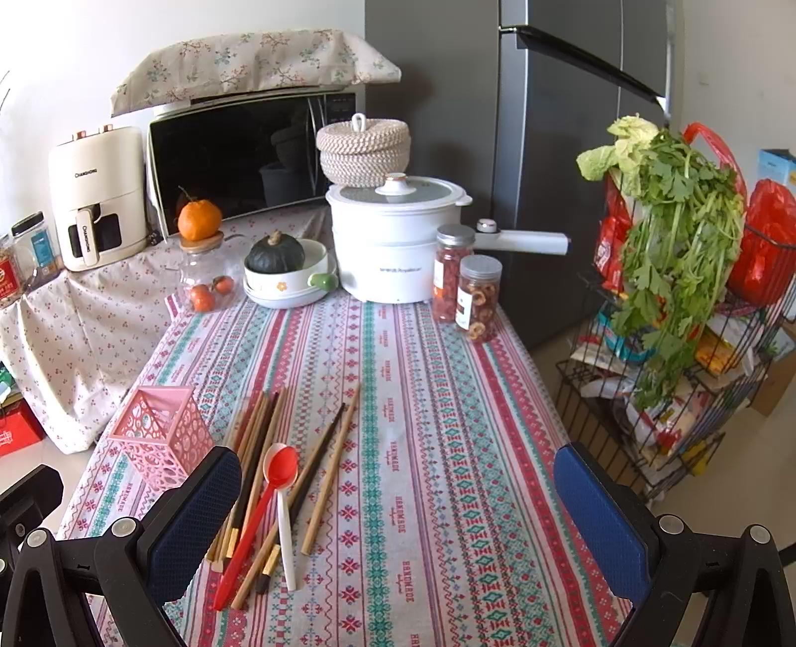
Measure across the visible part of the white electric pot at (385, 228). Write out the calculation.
Physical span ≈ 22.2 cm
Edge pixels: (394, 173), (416, 301)
Span in pixels = √((416 − 394)² + (301 − 173)²) = 130 px
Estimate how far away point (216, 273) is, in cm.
64.1
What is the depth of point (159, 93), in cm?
44.5
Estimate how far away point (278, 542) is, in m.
0.291
